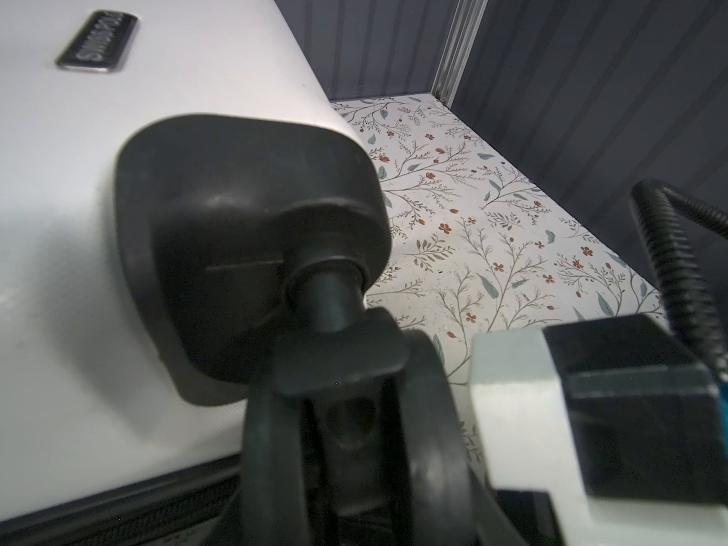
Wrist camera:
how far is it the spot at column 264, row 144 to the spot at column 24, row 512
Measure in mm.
117 mm
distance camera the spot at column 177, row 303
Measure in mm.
78 mm
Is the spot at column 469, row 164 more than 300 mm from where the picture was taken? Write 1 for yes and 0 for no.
1
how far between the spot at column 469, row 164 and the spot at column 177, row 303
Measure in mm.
508 mm
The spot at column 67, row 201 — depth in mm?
67 mm
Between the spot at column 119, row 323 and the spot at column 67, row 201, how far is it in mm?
28 mm
